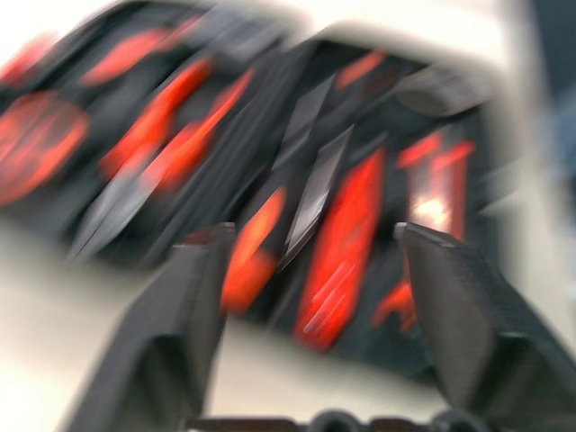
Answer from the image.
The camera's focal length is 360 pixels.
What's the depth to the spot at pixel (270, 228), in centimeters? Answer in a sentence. From where the picture was taken, the spot at pixel (270, 228) is about 17.6 centimeters away.
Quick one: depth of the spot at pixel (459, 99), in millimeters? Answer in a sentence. In this image, the depth of the spot at pixel (459, 99) is roughly 260 millimeters.
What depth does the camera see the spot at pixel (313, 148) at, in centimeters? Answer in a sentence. The spot at pixel (313, 148) appears at a camera distance of 21.1 centimeters.
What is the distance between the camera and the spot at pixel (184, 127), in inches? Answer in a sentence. The camera sees the spot at pixel (184, 127) at a depth of 8.0 inches.
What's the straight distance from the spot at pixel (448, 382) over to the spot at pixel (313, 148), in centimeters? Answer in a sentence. Taking depth into account, the spot at pixel (448, 382) and the spot at pixel (313, 148) are 15.8 centimeters apart.
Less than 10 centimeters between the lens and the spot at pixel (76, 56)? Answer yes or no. no
